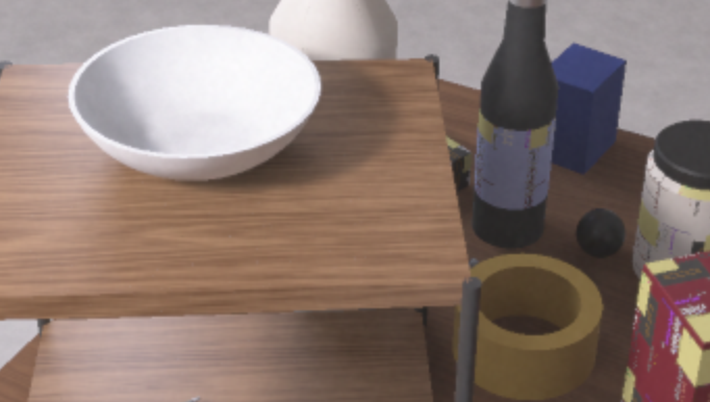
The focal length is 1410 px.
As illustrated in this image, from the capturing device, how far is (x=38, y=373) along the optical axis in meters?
0.999

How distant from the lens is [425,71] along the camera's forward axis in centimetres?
91.1

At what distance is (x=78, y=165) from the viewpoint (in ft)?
2.705

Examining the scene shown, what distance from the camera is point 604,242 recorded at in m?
1.103

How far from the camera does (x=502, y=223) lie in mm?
1124

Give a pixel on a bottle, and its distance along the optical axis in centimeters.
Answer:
(517, 121), 106.4 centimeters

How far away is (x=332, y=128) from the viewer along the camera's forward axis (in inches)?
33.77

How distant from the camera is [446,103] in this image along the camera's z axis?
1312mm

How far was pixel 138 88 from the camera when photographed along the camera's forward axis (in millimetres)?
862
